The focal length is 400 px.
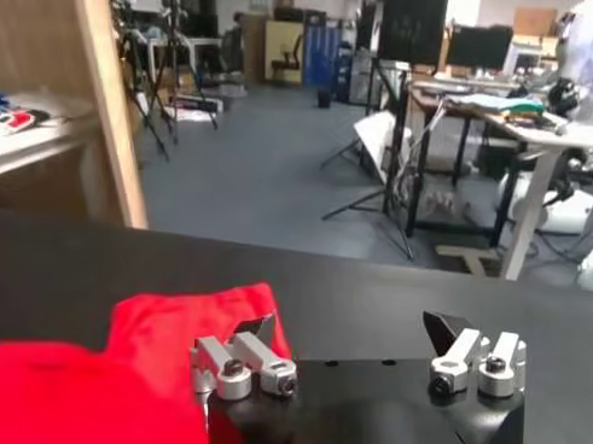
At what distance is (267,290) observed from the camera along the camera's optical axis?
389mm

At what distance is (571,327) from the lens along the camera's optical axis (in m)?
0.372

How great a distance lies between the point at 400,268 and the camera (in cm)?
46.2

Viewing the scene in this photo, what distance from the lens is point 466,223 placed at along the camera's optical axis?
2.412 meters

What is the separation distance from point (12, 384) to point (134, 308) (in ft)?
0.311

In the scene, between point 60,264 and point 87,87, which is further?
point 87,87

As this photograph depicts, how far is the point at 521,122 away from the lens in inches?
51.43

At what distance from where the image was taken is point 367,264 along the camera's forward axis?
0.469 m

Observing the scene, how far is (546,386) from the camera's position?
309 mm

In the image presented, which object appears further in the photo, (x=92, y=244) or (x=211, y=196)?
(x=211, y=196)

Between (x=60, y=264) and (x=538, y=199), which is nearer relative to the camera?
(x=60, y=264)

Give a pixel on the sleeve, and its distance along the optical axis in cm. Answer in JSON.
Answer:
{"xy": [174, 326], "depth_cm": 33.8}

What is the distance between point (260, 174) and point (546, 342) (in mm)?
2843

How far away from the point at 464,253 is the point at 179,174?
2.089 m

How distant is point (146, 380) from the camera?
288 millimetres

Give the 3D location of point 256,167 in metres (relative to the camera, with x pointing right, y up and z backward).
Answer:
(-0.313, 0.441, -3.251)

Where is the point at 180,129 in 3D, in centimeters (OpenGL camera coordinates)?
(-116.0, 93.2, -414.4)

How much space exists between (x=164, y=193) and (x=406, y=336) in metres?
2.555
